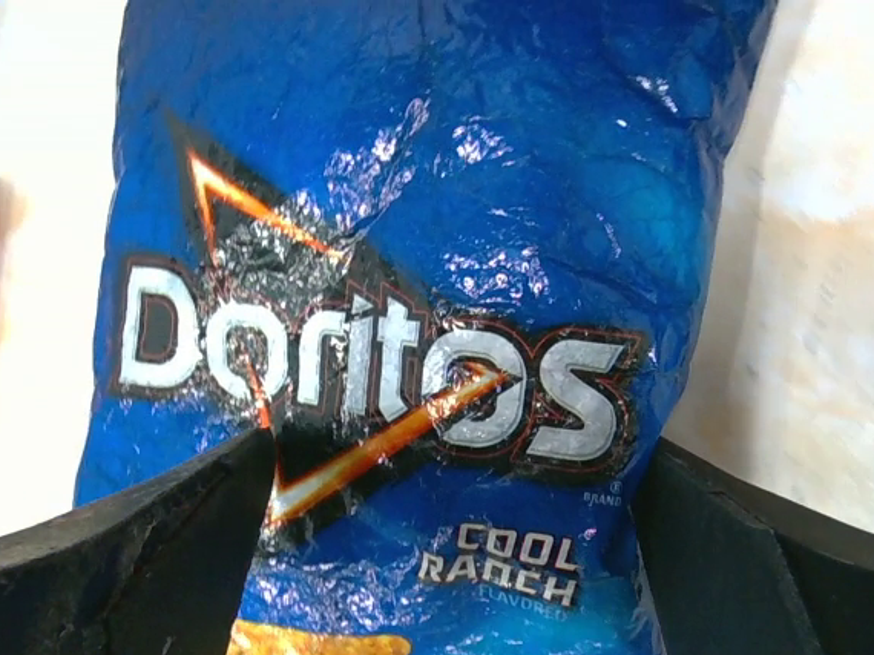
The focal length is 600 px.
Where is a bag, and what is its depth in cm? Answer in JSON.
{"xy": [411, 229], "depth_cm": 12.8}
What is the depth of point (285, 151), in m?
0.136
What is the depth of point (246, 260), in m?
0.139
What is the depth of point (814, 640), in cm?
7.3
